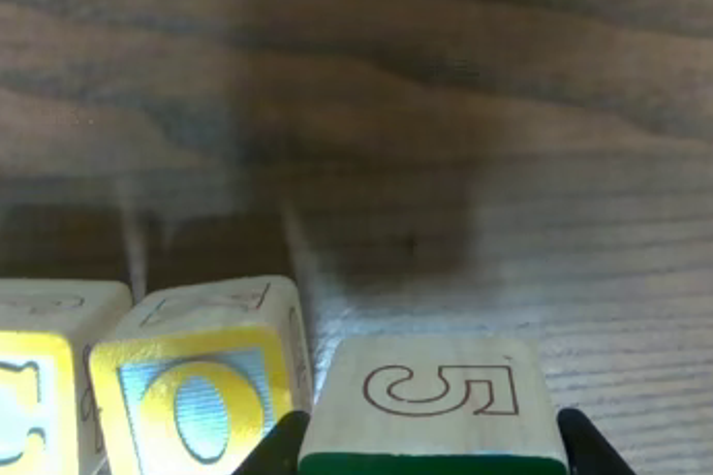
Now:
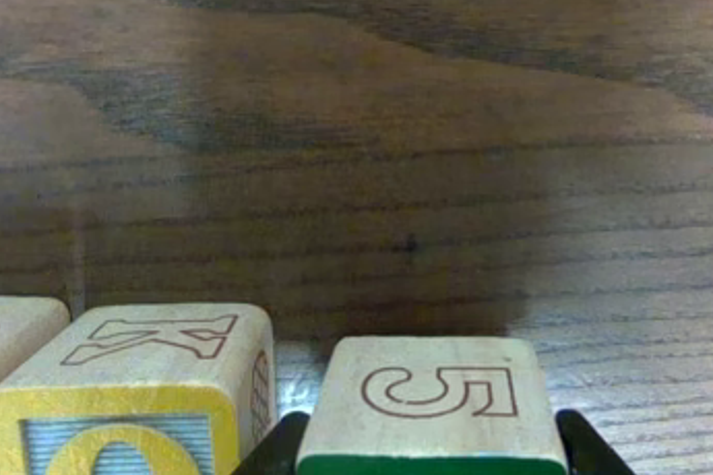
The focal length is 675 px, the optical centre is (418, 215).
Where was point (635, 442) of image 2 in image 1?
[597, 404]
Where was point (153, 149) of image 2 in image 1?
[204, 161]
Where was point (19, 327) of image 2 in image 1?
[100, 301]
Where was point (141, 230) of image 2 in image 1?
[192, 226]
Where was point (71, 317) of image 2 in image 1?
[134, 297]
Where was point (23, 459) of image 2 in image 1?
[120, 394]
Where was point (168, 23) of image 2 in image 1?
[218, 61]
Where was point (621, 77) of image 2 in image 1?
[578, 104]
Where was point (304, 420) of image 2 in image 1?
on the gripper
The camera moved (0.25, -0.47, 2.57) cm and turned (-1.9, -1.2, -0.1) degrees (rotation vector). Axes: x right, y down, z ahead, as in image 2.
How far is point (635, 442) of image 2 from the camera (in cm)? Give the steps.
In image 1: (597, 404)
Lens distortion: small
Without the rotation = (597, 404) rotated by (1.9, 1.2, 0.1) degrees = (610, 381)
Shift in y = 381 - 442 = -61 px
Pixels from centre = 381 - 215 = 166 px
Depth = (focal length * move down - pixels from centre * move ahead) / shift = (675 * (-0.47) - 166 * 2.57) / (-61) = (-317.25 - 426.62) / (-61) = -743.87 / (-61) = 12.2 cm
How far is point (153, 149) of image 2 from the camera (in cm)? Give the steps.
In image 1: (204, 161)
Lens distortion: small
Without the rotation = (204, 161) rotated by (1.9, 1.2, 0.1) degrees = (219, 138)
Shift in x = 219 - 153 = 66 px
Pixels from centre = 219 - 418 = -199 px
Depth = (focal length * move right - pixels from centre * move ahead) / shift = (675 * 0.25 - (-199) * 2.57) / 66 = (168.75 - (-511.43)) / 66 = 680.18 / 66 = 10.3 cm
